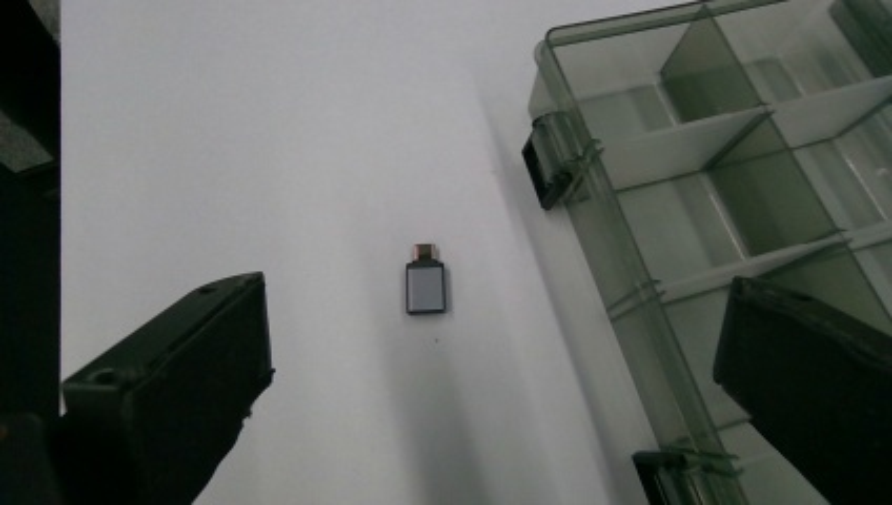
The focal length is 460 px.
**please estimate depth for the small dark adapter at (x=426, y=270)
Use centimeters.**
I'd say 17.1cm.

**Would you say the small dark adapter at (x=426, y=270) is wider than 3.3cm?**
nope

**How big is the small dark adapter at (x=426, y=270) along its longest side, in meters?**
I make the small dark adapter at (x=426, y=270) about 0.026m.

